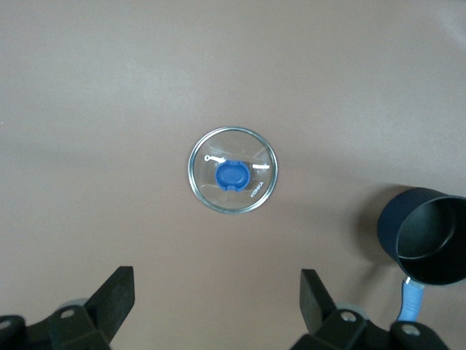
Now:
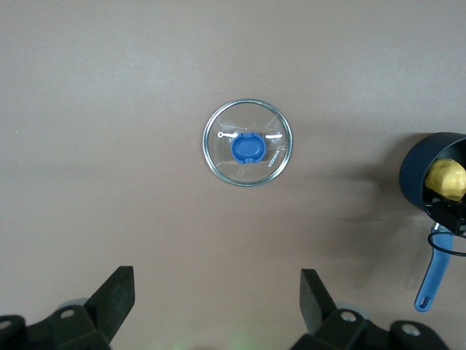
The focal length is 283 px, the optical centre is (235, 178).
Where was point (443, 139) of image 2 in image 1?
[423, 194]
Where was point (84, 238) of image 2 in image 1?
[52, 241]
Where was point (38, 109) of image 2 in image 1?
[28, 104]
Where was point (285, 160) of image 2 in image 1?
[268, 192]
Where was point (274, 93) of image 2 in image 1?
[265, 126]
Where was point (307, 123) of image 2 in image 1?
[294, 159]
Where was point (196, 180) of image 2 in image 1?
[176, 199]
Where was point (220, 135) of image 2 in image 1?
[206, 158]
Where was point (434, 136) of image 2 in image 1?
[414, 191]
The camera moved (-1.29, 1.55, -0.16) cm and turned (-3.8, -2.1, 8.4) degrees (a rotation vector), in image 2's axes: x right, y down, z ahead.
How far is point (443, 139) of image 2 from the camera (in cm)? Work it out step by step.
Match in image 1: (423, 194)
Lens distortion: small
Without the rotation = (423, 194) rotated by (3.8, 2.1, -8.4) degrees = (438, 146)
Parallax in y = 146 - 139 = 7 px, too small to triangulate
Estimated depth ≈ 49.6 cm
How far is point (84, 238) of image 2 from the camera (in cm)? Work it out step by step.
Match in image 1: (52, 241)
Lens distortion: small
Without the rotation = (52, 241) rotated by (3.8, 2.1, -8.4) degrees = (78, 245)
Parallax in y = 245 - 238 = 7 px, too small to triangulate
Estimated depth ≈ 61.9 cm
